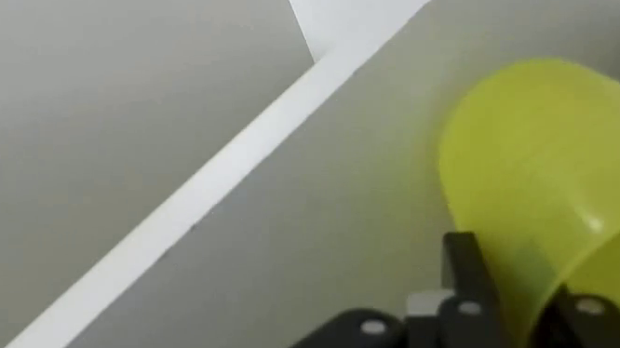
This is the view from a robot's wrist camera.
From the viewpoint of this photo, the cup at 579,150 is 6in away.
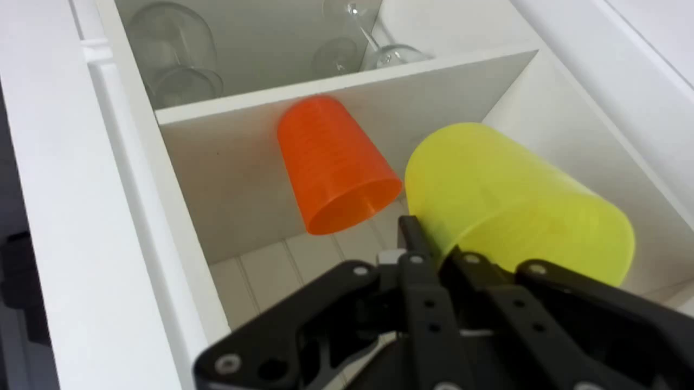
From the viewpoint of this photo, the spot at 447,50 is 19in away.
